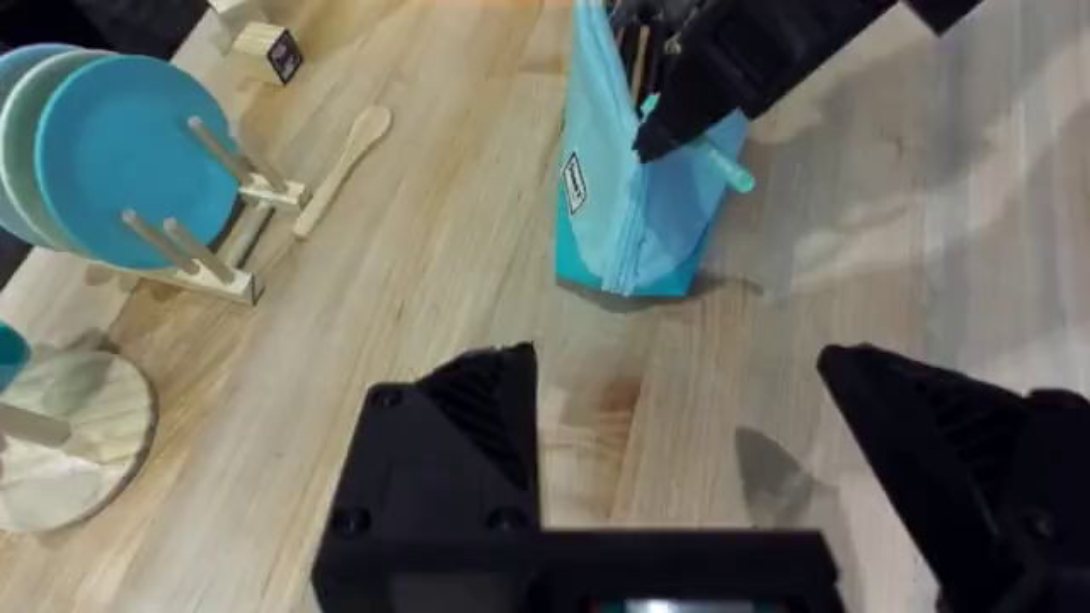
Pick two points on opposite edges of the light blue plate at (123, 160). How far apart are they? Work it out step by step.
True size ~ 11.1 cm
Edges: (116, 56), (152, 267)
Apparent size = sqrt((152 - 116)**2 + (267 - 56)**2) = 214 px
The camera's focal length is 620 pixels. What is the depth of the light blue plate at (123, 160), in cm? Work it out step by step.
Distance = focal length * true size / apparent size = 620 * 11.1 / 214 = 32.2 cm
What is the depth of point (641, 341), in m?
0.345
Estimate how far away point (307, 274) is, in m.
0.384
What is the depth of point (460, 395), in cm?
16.2
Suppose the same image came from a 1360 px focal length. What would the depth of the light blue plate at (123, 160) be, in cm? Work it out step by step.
Distance = focal length * true size / apparent size = 1360 * 11.1 / 214 = 70.5 cm
